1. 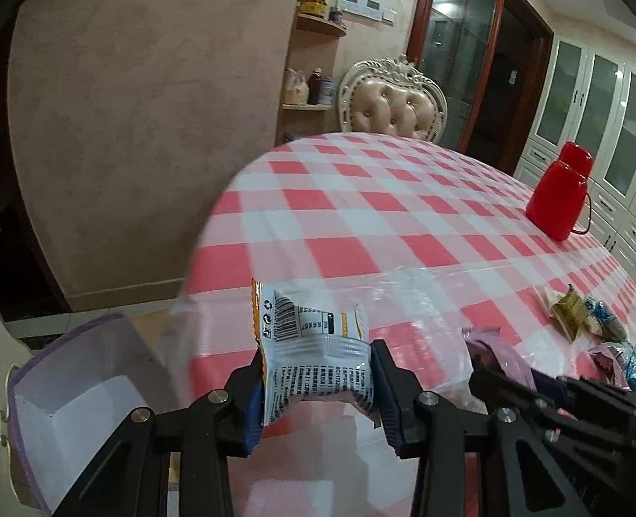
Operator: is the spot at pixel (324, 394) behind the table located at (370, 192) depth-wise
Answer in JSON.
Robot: {"result": false}
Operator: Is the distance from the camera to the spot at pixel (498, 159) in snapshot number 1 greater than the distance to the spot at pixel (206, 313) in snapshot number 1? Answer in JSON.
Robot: {"result": true}
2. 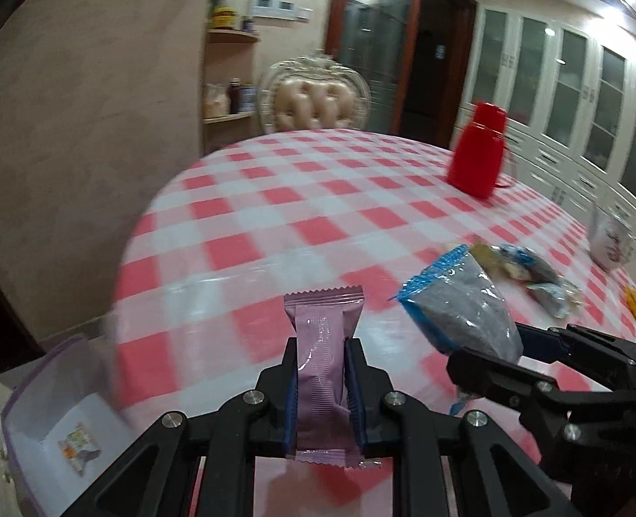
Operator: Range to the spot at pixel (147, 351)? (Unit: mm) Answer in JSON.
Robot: {"result_mm": 169}
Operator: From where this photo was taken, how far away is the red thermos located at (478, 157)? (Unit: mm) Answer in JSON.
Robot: {"result_mm": 510}
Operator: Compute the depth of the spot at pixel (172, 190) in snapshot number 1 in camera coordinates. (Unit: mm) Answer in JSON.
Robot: {"result_mm": 824}
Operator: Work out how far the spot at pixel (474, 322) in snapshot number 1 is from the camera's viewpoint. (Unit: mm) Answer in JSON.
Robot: {"result_mm": 206}
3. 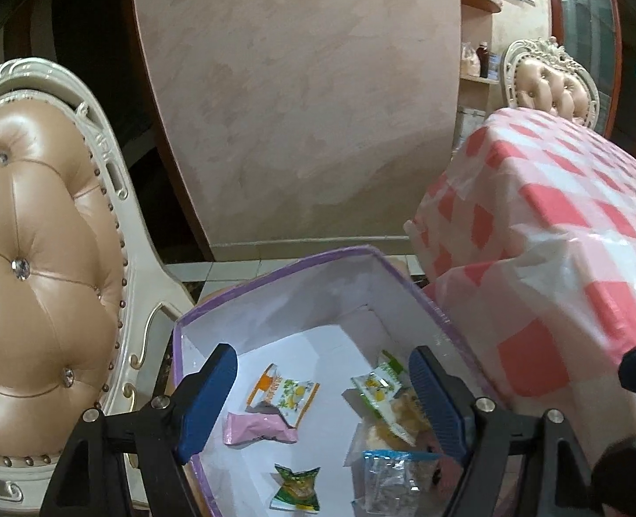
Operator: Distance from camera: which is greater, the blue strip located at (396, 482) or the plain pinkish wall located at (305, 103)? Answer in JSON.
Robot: {"result": "plain pinkish wall"}
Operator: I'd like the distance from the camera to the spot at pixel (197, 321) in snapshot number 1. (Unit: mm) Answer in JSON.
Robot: {"result_mm": 167}
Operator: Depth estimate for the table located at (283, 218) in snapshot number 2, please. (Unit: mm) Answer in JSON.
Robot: {"result_mm": 347}
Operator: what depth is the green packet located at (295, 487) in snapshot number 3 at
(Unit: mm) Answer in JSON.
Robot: {"result_mm": 207}
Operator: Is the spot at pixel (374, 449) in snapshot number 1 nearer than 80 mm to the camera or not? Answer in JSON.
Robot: {"result": false}
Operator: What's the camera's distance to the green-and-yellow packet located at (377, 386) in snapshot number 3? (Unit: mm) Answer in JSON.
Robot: {"result_mm": 282}
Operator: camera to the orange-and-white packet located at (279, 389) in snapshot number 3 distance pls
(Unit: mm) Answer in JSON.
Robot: {"result_mm": 287}
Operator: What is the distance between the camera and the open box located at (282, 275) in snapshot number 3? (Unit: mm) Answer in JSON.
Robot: {"result_mm": 295}
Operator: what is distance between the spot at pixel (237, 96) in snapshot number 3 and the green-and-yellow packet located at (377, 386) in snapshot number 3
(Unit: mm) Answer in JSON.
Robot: {"result_mm": 884}
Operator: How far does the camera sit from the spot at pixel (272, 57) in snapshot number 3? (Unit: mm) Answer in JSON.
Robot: {"result_mm": 661}
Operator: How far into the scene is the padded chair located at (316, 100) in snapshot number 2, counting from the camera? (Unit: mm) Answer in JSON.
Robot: {"result_mm": 1103}
